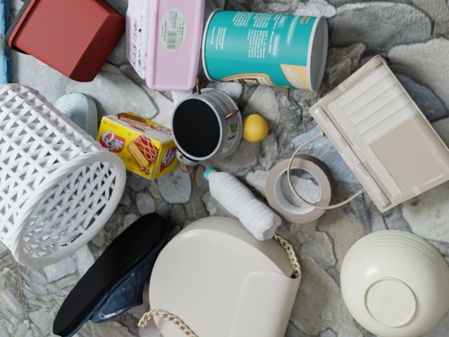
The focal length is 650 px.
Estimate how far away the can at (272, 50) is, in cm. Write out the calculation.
Opposite edges: (202, 44), (326, 54)
Physical size ≈ 16.7 cm
Size in the image = √((326 - 202)² + (54 - 44)²) = 124 px
Depth = focal length × physical size / size in the image = 650 × 16.7 / 124 = 87.5 cm
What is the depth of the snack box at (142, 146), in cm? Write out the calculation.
Opposite edges: (99, 125), (177, 162)
Physical size ≈ 12.9 cm
Size in the image = √((177 - 99)² + (162 - 125)²) = 86 px
Depth = focal length × physical size / size in the image = 650 × 12.9 / 86 = 97.5 cm
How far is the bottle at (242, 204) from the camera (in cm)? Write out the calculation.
Opposite edges: (206, 169), (274, 234)
Physical size ≈ 13.5 cm
Size in the image = √((274 - 206)² + (234 - 169)²) = 94 px
Depth = focal length × physical size / size in the image = 650 × 13.5 / 94 = 93.4 cm
